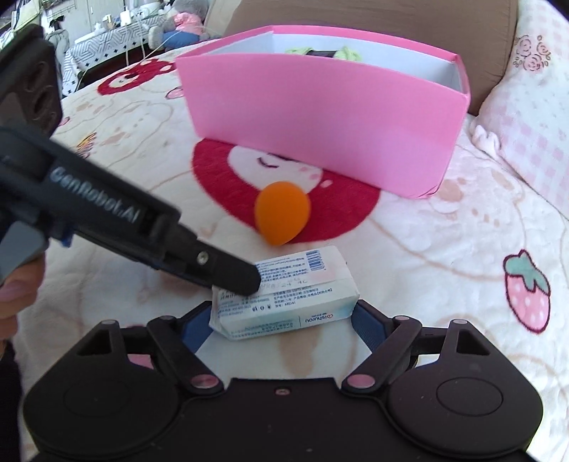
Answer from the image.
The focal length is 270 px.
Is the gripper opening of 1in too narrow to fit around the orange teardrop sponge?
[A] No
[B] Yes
B
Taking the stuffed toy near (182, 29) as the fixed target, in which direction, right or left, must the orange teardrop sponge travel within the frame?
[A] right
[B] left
B
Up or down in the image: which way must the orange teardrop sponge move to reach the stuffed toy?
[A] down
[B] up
B
